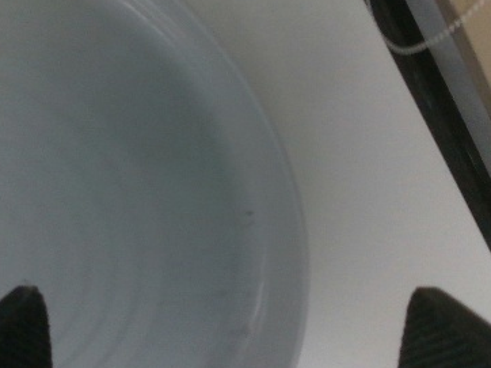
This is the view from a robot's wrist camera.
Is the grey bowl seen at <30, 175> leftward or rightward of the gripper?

left

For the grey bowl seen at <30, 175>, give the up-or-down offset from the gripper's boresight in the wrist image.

up by 15mm

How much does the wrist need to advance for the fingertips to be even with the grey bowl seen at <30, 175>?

about 55mm

